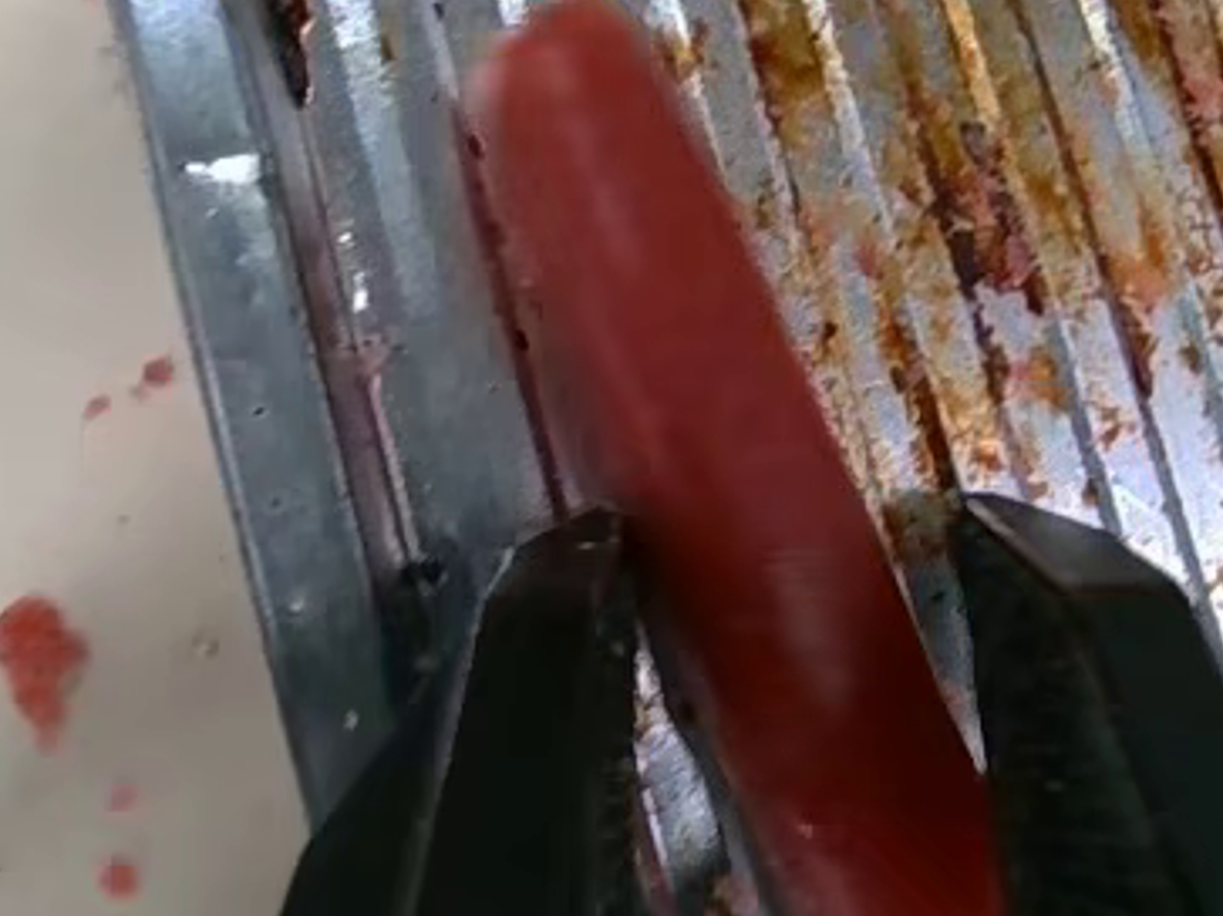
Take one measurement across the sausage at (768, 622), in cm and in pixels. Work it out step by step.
True span ≈ 1.7 cm
Opposite edges: (674, 665), (889, 569)
Apparent span = √((889 − 674)² + (665 − 569)²) = 235 px
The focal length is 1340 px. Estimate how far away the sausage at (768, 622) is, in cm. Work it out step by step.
Distance from the camera = focal length × true span / apparent span = 1340 × 1.7 / 235 = 9.7 cm
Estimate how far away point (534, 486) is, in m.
0.101
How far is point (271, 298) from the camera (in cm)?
9.2
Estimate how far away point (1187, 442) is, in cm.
11.1
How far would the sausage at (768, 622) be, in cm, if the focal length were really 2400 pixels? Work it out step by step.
Distance from the camera = focal length × true span / apparent span = 2400 × 1.7 / 235 = 17.4 cm
